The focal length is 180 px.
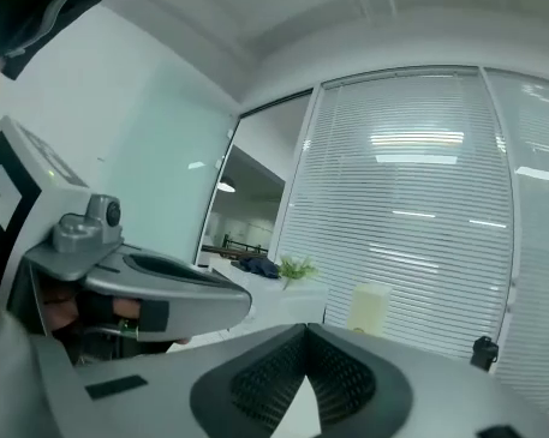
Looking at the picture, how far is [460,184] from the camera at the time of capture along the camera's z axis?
51.5 centimetres

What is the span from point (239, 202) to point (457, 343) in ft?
7.455

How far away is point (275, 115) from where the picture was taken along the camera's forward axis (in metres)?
1.869

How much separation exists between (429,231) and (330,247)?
17.48 inches

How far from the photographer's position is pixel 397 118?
0.789m

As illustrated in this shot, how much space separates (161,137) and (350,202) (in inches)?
58.16

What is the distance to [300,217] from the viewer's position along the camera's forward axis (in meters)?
0.980

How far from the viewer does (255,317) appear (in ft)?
1.457

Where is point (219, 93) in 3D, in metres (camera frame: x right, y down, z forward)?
(-0.577, -1.239, 1.640)

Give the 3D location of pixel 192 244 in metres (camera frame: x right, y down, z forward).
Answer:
(-0.738, 0.214, 1.599)

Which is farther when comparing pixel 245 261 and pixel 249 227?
pixel 249 227

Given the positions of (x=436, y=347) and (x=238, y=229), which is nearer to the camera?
(x=436, y=347)

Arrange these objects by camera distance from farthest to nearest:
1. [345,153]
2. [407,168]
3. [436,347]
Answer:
[345,153]
[407,168]
[436,347]

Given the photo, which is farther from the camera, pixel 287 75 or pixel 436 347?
pixel 287 75

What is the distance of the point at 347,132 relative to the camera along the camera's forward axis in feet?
3.154

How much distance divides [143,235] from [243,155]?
130.6cm

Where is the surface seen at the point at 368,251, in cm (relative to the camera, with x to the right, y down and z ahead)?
(40.2, 13.7, 70.4)

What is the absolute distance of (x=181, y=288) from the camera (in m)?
0.092

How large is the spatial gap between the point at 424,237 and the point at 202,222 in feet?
5.477

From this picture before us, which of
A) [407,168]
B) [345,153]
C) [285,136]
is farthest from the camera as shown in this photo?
[285,136]

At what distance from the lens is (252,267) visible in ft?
1.985

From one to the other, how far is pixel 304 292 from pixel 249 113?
1834mm

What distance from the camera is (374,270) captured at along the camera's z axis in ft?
2.173
